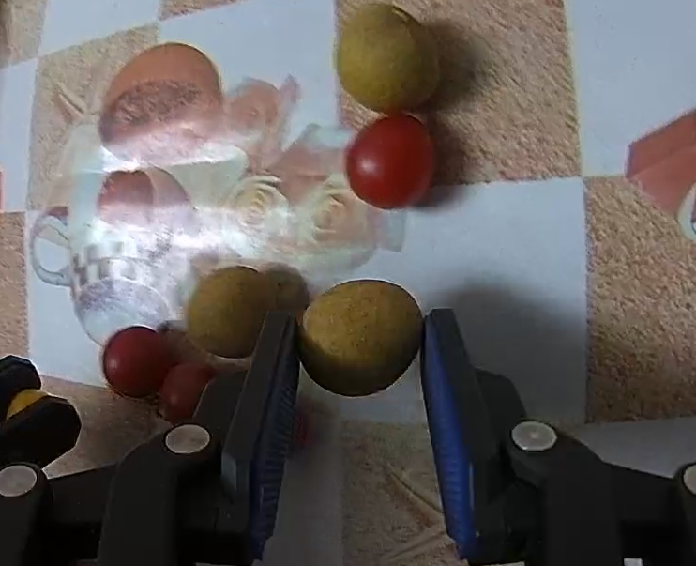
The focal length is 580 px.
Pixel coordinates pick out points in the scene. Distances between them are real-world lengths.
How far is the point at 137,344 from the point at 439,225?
0.308 feet

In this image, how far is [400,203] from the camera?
13.8 centimetres

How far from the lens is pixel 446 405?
9.4 cm

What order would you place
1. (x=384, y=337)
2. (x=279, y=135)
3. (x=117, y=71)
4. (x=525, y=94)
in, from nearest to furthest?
1. (x=384, y=337)
2. (x=525, y=94)
3. (x=279, y=135)
4. (x=117, y=71)

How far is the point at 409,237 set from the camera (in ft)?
0.49

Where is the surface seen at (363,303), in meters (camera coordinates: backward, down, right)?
(-0.119, 0.004, 0.003)

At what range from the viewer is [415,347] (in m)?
0.12

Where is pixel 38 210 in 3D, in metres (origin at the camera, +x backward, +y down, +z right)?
(-0.198, -0.024, -0.119)

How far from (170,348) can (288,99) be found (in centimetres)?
8.3

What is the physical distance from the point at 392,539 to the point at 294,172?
109 mm

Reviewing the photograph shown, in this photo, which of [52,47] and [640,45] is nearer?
[640,45]

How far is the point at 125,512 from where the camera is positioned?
67 mm

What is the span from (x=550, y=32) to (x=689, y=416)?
0.352 feet

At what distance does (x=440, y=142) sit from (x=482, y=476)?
0.310 feet

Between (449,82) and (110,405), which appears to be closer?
(449,82)

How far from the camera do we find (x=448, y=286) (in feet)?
0.48

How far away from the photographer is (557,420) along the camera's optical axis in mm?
139

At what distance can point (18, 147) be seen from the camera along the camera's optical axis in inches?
7.98

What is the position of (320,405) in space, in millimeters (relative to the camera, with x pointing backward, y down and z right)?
(-161, 35, -8)

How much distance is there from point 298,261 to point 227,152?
0.04 metres

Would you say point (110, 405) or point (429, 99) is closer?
point (429, 99)

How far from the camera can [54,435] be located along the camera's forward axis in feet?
0.48

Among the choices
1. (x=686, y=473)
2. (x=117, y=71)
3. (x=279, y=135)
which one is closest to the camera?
(x=686, y=473)
